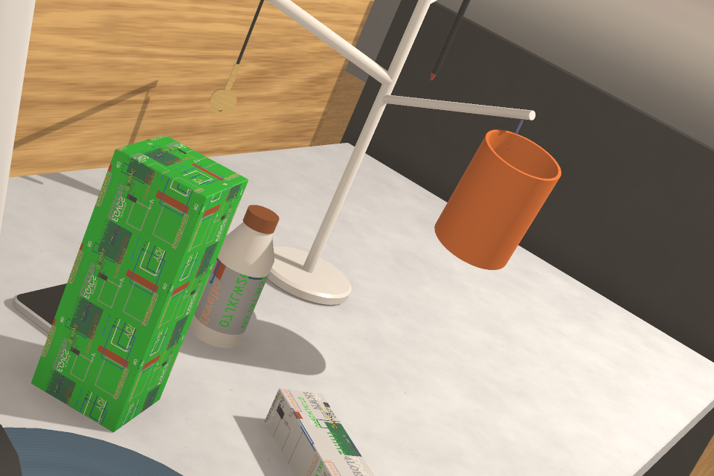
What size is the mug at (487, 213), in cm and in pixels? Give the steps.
True size ≈ 12.7 cm
Edge pixels: (461, 258), (531, 141)
Size in the image = √((531 - 461)² + (258 - 141)²) = 136 px
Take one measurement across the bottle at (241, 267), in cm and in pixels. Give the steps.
True size ≈ 13.5 cm
Edge pixels: (210, 344), (266, 208)
Size in the image = √((266 - 210)² + (344 - 208)²) = 147 px
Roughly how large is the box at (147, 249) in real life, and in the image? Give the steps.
True size ≈ 21.8 cm
Edge pixels: (81, 413), (188, 148)
Size in the image = √((188 - 81)² + (413 - 148)²) = 286 px
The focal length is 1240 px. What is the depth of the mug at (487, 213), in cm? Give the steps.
Distance from the camera = focal length · true size / size in the image = 1240 · 12.7 / 136 = 115.8 cm
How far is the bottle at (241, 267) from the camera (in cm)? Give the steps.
Distance from the camera = focal length · true size / size in the image = 1240 · 13.5 / 147 = 113.9 cm
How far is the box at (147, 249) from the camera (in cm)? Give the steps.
Distance from the camera = focal length · true size / size in the image = 1240 · 21.8 / 286 = 94.5 cm
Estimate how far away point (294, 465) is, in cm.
99.3
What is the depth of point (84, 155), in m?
1.48
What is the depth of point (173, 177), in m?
0.88
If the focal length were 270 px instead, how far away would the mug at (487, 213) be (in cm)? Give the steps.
Distance from the camera = focal length · true size / size in the image = 270 · 12.7 / 136 = 25.2 cm
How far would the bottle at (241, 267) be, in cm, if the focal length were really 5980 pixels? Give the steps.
Distance from the camera = focal length · true size / size in the image = 5980 · 13.5 / 147 = 549.2 cm
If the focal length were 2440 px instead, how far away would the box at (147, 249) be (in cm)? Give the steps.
Distance from the camera = focal length · true size / size in the image = 2440 · 21.8 / 286 = 186.0 cm
